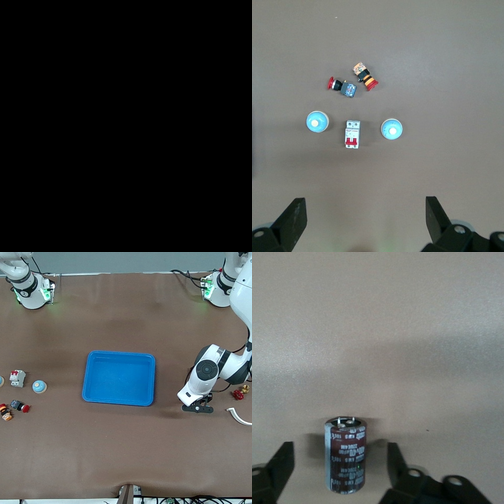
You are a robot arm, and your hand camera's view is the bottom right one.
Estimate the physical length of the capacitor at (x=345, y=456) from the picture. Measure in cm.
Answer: 5.3
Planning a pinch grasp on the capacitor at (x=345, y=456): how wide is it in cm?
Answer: 2.7
